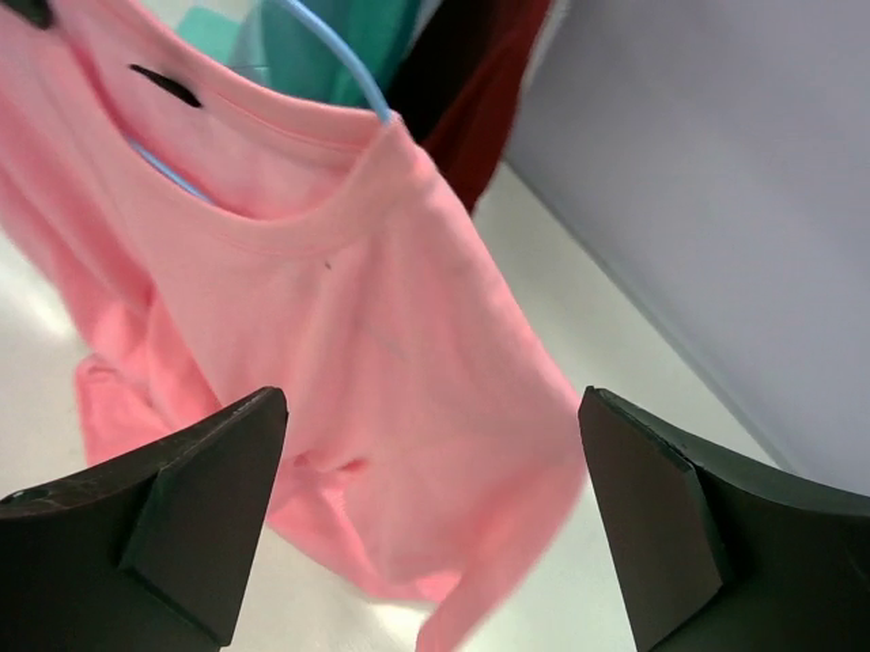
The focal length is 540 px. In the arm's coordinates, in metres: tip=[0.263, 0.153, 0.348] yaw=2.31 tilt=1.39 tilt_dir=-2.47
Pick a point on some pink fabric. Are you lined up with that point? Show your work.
Pink fabric: at (340, 281)
Spot straight below the gripper: (303, 551)
Offset right in the picture ≈ -0.023 m, after correcting for the viewing angle (in raw pixels, the point is right of the landing spot)
Offset up in the picture ≈ 0.062 m
Picture right, in the arm's axes = (cos(yaw), sin(yaw)) = (cos(2.31), sin(2.31)) = (-0.674, 0.739)
Picture up, in the arm's axes = (-sin(yaw), cos(yaw)) = (-0.739, -0.674)
Move = offset right * picture right + offset up * picture up = -0.023 * (-0.674, 0.739) + 0.062 * (-0.739, -0.674) = (-0.030, -0.059) m
Target = tip + move = (0.263, 0.153) + (-0.030, -0.059) = (0.233, 0.094) m
Distance to move = sqrt((-0.030)^2 + (-0.059)^2) = 0.066 m
Lined up (within 0.02 m)? 0.066 >= 0.02, so no
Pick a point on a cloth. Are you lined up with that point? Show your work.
Cloth: at (476, 112)
Spot straight below the gripper: (303, 551)
Offset right in the picture ≈ 0.051 m
Offset up in the picture ≈ 0.223 m
Picture right, in the arm's axes = (cos(yaw), sin(yaw)) = (cos(2.31), sin(2.31)) = (-0.674, 0.739)
Picture up, in the arm's axes = (-sin(yaw), cos(yaw)) = (-0.739, -0.674)
Move = offset right * picture right + offset up * picture up = 0.051 * (-0.674, 0.739) + 0.223 * (-0.739, -0.674) = (-0.199, -0.113) m
Target = tip + move = (0.263, 0.153) + (-0.199, -0.113) = (0.064, 0.040) m
Distance to move = sqrt((-0.199)^2 + (-0.113)^2) = 0.229 m
Lined up (within 0.02 m)? 0.229 >= 0.02, so no
